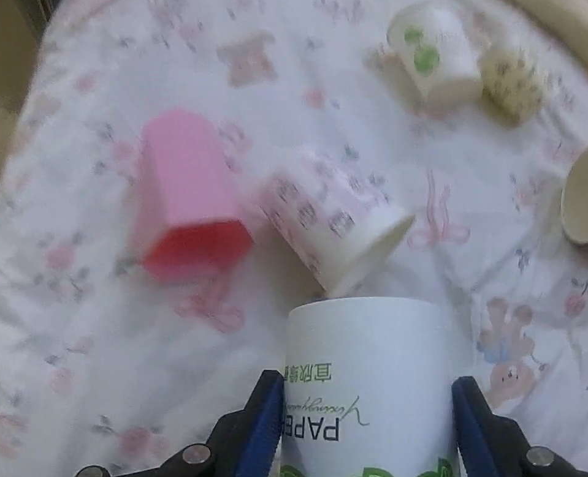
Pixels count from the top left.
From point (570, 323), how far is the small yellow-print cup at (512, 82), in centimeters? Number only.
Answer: 21.1
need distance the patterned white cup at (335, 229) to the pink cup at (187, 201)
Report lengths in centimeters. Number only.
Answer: 7.7
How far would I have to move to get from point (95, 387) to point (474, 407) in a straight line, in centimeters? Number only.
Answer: 21.3
